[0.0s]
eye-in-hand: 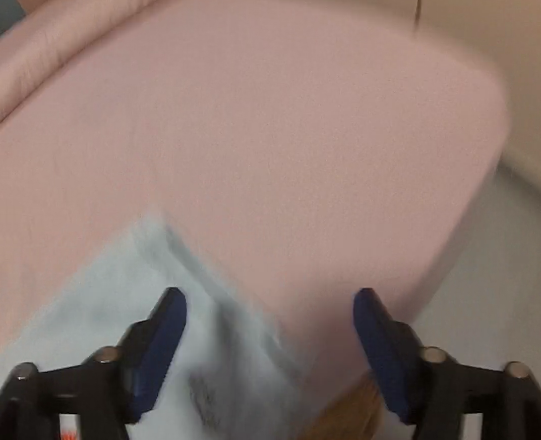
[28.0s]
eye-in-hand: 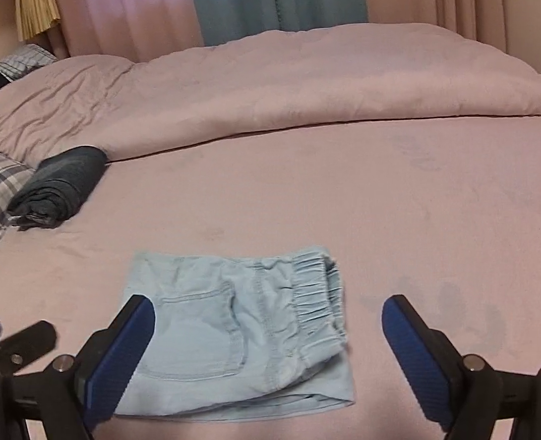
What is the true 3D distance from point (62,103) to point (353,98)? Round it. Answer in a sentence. I get 95 centimeters.
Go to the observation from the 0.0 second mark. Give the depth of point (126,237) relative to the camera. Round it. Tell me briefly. Maybe 25 centimeters.
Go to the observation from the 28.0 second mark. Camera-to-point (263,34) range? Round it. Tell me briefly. Around 107 centimeters.
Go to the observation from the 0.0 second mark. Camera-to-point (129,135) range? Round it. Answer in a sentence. It's about 32 centimeters away.
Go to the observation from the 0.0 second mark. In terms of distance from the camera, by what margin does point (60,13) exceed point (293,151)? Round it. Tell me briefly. Around 25 centimeters, I think.
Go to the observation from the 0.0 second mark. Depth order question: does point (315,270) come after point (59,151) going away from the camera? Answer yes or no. no
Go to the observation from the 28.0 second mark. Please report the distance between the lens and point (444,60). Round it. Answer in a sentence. Its depth is about 60 centimeters.
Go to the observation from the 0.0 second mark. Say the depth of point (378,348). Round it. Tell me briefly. Depth: 9 centimeters.
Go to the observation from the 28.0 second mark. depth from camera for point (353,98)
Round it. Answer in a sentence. That's 58 centimeters.
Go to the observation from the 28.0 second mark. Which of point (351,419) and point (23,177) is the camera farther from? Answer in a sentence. Point (23,177) sits farther back.
